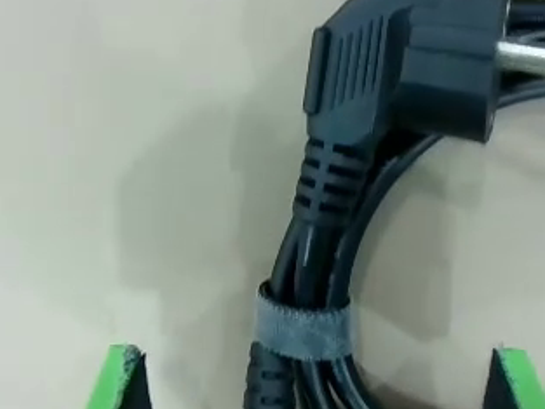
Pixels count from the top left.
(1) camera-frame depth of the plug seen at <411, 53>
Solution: The camera is 11.1 centimetres from the plug seen at <411, 53>.
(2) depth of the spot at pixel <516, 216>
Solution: The camera is 15.1 centimetres from the spot at pixel <516, 216>.
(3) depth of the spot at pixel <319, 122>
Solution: The camera is 12.5 centimetres from the spot at pixel <319, 122>.
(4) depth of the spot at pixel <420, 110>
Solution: The camera is 11.5 centimetres from the spot at pixel <420, 110>.
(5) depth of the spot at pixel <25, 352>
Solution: The camera is 17.2 centimetres from the spot at pixel <25, 352>.
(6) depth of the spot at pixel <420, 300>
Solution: The camera is 15.9 centimetres from the spot at pixel <420, 300>.
